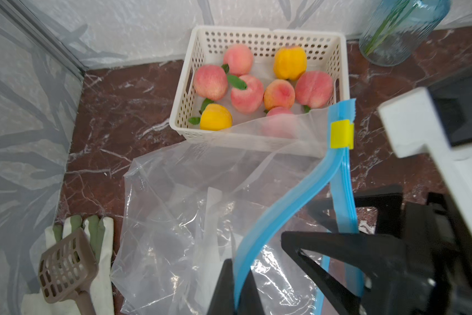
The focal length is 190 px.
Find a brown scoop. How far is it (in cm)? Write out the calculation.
Pixel: (68, 264)
Edges: (39, 281), (93, 278)
Size in the image = sqrt((93 - 39)^2 + (281 - 278)^2) = 54 px
True size ≈ 9.4 cm
Distance from the camera = focal length * true size / size in the image = 190 * 9.4 / 54 = 33.1 cm
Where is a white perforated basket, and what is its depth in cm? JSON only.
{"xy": [210, 39], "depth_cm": 46.7}
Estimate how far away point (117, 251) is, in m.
0.37
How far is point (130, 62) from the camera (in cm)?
52.5
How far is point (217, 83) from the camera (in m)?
0.41
